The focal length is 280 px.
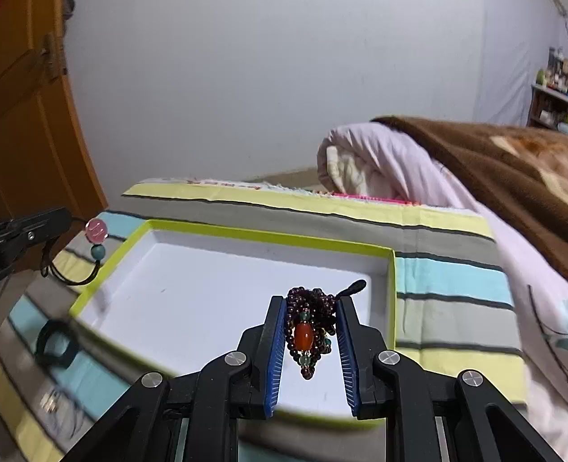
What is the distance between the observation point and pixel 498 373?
0.476ft

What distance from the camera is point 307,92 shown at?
1137 mm

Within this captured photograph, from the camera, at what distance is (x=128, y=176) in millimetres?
1209

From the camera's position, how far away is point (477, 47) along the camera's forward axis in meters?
1.037

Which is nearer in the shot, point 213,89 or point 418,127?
point 418,127

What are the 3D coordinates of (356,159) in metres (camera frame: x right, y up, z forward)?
(0.154, 0.156, 0.571)

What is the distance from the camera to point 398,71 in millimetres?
1117

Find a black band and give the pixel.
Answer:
(55,345)

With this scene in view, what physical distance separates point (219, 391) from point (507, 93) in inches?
84.11

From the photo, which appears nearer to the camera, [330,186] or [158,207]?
[158,207]

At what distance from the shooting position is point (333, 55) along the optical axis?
3.423 ft

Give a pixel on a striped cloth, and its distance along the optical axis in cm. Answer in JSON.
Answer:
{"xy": [444, 281], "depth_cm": 22.8}

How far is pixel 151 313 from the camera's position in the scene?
9.28 inches

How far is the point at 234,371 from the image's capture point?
0.070 metres

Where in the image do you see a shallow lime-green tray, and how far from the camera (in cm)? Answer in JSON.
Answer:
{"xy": [394, 293], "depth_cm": 19.5}

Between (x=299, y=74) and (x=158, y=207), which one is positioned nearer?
(x=158, y=207)

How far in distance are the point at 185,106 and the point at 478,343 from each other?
1257 millimetres

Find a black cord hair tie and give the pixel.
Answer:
(85, 259)

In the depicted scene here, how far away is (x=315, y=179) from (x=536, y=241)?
44.81 inches

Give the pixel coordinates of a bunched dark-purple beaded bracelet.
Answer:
(307, 325)

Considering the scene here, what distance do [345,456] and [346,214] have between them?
0.260m

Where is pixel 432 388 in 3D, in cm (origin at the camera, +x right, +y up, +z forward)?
(4.1, -4.5, 6.1)
